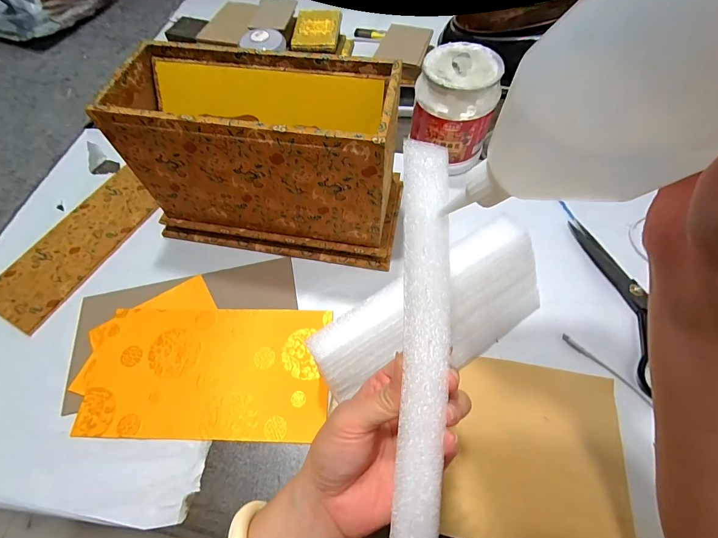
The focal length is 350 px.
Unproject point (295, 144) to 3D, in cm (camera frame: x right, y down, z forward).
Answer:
(-5.9, -11.5, 32.5)

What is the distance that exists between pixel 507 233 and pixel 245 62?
0.34 meters

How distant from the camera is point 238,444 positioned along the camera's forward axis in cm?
37.5

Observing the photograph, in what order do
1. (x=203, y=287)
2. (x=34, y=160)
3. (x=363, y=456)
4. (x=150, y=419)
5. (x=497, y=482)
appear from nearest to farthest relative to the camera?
(x=363, y=456) < (x=497, y=482) < (x=150, y=419) < (x=203, y=287) < (x=34, y=160)

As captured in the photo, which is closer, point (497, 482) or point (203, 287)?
point (497, 482)

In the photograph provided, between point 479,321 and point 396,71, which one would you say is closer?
point 396,71

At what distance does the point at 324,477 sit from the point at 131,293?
0.38m

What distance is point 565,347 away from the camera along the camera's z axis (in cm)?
41.2

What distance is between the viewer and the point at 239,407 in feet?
1.30

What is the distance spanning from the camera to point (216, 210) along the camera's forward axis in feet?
1.47

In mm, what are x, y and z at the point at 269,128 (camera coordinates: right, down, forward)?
(-81, -127, 318)

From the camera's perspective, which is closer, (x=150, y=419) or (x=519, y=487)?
(x=519, y=487)

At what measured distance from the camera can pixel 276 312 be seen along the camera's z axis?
17.76 inches

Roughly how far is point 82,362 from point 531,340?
53.4 cm

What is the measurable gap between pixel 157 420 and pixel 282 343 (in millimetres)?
157

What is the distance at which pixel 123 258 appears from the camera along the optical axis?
0.49 m

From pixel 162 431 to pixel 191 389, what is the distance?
0.162ft

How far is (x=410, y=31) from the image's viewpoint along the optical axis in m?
0.64

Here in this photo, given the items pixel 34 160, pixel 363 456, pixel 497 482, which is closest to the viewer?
pixel 363 456

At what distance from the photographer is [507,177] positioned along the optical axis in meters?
0.17

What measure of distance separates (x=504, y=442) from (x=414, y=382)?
0.779ft

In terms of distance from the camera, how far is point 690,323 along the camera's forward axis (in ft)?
0.57

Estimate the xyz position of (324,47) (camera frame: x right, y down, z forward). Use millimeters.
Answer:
(-63, -396, 631)
